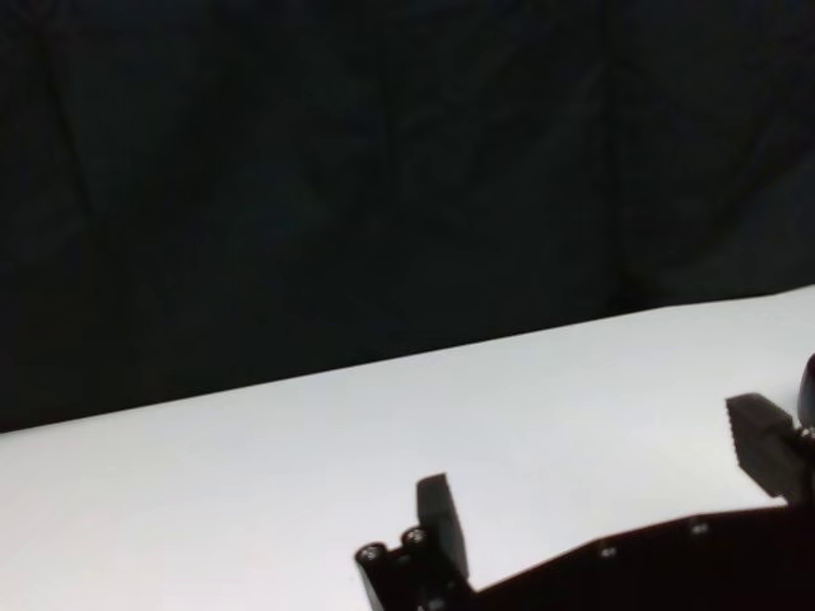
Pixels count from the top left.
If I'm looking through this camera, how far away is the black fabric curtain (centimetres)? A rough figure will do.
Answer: 52 centimetres
